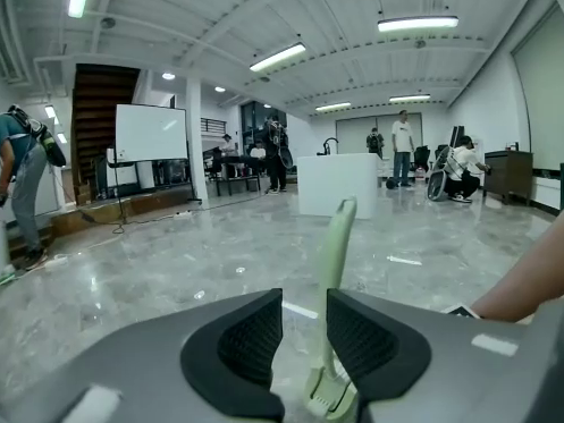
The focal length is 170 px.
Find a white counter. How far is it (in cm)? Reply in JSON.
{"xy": [336, 183], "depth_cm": 144.7}
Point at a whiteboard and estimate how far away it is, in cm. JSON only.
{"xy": [151, 133], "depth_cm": 196.6}
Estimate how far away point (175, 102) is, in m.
6.557
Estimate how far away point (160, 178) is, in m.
3.620
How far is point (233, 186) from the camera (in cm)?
376.7
